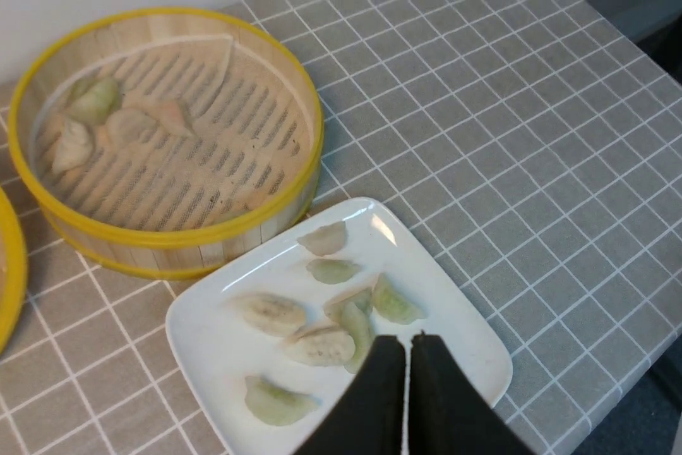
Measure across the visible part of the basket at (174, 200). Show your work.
True span ≈ 25.9 cm
Opposite edges: (41, 206), (301, 65)
Span in the image = √((301 − 41)² + (206 − 65)²) = 296 px
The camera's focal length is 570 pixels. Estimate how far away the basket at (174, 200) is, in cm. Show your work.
Distance from the camera = focal length × true span / span in the image = 570 × 25.9 / 296 = 49.9 cm
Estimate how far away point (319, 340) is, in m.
0.47
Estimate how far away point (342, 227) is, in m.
0.54
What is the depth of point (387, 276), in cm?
53.7
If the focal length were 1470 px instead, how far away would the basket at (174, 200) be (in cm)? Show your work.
Distance from the camera = focal length × true span / span in the image = 1470 × 25.9 / 296 = 128.6 cm
